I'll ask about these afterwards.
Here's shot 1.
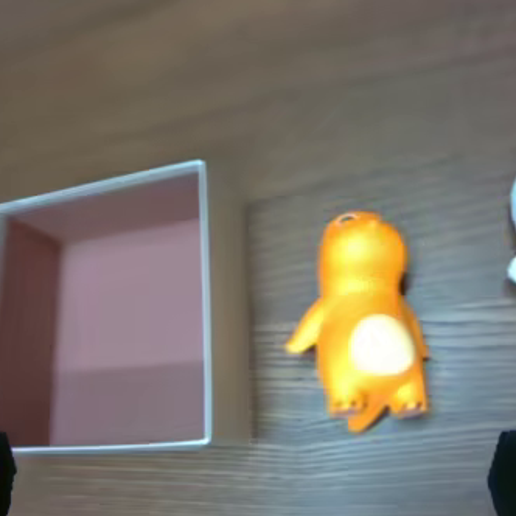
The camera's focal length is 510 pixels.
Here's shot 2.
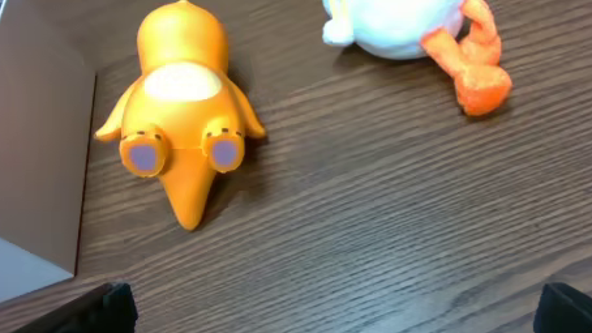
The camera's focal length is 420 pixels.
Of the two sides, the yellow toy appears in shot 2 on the left.
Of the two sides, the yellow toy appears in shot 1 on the right.
